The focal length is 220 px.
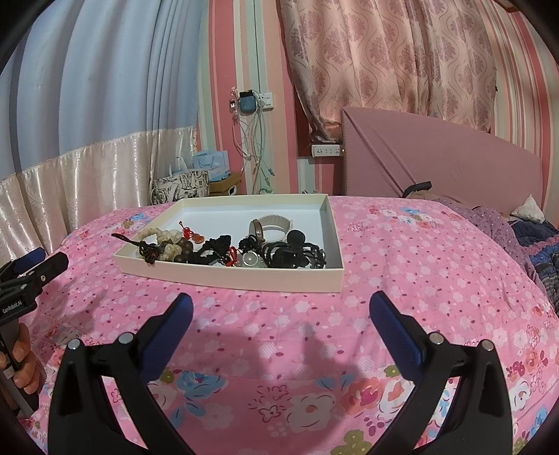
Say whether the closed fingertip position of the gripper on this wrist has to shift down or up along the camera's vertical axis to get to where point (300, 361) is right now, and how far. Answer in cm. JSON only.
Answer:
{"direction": "down", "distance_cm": 7.2}

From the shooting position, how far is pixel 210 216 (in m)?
0.436

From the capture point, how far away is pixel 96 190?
502 mm

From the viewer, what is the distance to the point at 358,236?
32.0cm

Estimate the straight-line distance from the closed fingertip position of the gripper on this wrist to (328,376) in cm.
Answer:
8.7

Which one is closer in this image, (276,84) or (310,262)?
(310,262)

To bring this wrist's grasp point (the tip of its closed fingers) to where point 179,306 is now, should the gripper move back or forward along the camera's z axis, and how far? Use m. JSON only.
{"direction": "back", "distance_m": 0.043}

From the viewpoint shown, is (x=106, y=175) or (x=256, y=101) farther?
(x=256, y=101)

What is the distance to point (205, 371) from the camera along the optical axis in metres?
0.145

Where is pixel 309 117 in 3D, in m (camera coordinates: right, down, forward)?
(0.144, -0.559, 0.954)

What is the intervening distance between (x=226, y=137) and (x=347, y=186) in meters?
0.689

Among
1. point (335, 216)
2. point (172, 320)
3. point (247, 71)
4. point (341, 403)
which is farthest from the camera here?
point (247, 71)

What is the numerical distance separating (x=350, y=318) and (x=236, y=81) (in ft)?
3.854

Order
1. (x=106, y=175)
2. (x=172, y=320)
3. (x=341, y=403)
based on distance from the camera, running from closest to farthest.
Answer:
(x=172, y=320)
(x=341, y=403)
(x=106, y=175)

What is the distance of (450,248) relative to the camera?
0.864 ft

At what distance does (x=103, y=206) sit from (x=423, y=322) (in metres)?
0.856

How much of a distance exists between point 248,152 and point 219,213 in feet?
2.484

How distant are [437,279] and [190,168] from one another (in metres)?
1.189

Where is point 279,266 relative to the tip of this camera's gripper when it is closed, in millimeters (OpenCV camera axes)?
(-2, 6, 119)

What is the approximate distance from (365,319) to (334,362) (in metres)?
0.057

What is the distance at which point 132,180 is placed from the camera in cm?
59.9

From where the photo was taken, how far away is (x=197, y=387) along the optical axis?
129mm

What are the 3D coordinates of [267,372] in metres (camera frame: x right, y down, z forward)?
(-0.010, 0.114, 0.145)

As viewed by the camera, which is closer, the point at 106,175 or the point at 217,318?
the point at 217,318

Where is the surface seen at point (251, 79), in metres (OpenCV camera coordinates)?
(-0.148, -0.779, 0.912)

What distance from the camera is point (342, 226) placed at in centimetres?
35.7

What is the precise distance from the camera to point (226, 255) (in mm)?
285
